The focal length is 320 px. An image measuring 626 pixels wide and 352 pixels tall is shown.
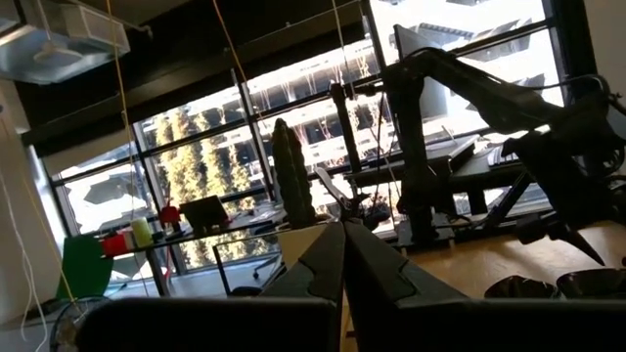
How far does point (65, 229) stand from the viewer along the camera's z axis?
3489mm

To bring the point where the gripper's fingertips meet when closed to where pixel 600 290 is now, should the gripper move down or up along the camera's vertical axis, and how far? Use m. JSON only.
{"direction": "down", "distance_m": 0.124}

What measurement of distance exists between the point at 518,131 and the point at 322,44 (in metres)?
2.582

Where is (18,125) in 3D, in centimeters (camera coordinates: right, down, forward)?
(-300.9, -53.7, 316.6)

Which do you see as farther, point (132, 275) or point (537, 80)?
point (132, 275)

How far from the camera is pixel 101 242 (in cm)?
208.8

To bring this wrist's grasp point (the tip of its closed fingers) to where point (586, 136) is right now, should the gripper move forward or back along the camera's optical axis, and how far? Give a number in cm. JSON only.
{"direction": "forward", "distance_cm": 30.4}

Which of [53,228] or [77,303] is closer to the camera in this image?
[77,303]

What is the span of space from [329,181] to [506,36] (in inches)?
78.24

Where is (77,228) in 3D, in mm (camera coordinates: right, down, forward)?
(-2734, 569, 3596)

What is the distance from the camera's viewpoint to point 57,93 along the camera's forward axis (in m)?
3.106

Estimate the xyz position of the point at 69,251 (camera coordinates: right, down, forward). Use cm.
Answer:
(-219.8, 65.3, 279.8)

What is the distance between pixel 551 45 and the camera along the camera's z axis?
8.861 feet

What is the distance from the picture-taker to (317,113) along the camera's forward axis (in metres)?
3.182

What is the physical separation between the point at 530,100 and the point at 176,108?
351.7 cm

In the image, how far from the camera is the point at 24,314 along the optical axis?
299.8cm

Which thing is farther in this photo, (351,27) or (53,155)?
(53,155)

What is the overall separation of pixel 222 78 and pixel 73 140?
1813mm

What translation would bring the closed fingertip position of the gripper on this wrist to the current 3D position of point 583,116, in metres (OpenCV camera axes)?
(0.343, -0.101, 0.303)

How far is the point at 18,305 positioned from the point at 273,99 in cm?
313.6

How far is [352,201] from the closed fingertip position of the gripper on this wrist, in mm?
2361

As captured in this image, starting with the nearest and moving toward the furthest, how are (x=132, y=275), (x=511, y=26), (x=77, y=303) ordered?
(x=77, y=303)
(x=511, y=26)
(x=132, y=275)

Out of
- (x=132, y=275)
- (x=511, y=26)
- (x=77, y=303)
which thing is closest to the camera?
(x=77, y=303)

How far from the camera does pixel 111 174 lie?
140.30 inches

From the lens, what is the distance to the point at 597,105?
402 millimetres

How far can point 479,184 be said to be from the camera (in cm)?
101.0

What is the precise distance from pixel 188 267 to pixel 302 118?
81.63 inches
